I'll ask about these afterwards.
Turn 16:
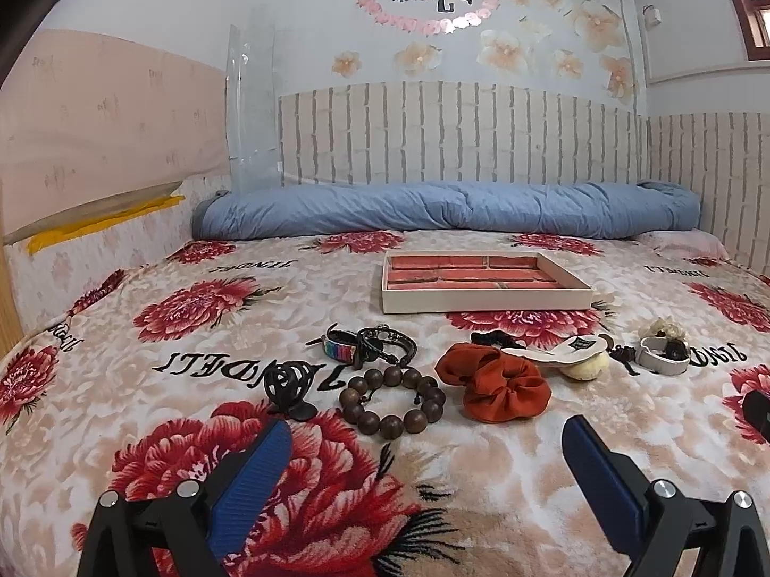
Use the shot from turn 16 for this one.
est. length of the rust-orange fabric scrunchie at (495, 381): 103 mm.
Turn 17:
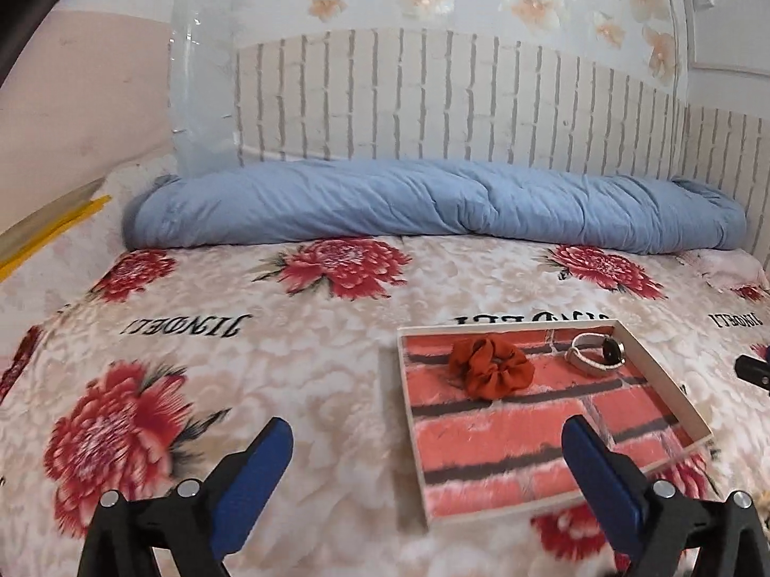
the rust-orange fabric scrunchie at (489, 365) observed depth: 344 mm.
